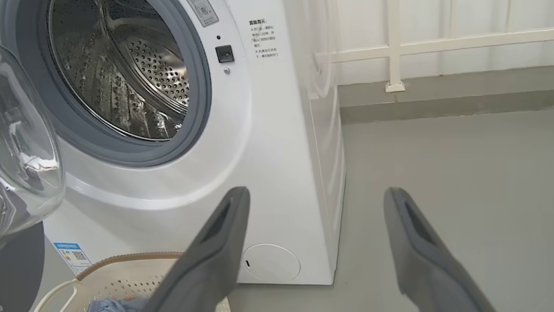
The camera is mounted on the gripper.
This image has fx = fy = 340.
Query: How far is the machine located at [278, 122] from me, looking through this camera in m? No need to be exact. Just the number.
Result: 0.46
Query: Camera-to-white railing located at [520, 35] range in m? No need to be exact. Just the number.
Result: 1.03
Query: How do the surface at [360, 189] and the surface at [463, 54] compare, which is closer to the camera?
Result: surface at [360, 189]
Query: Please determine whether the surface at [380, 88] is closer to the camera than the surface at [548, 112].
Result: nope
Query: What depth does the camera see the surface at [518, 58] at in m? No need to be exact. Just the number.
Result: 1.15
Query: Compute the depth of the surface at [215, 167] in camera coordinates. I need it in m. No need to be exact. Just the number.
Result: 0.55
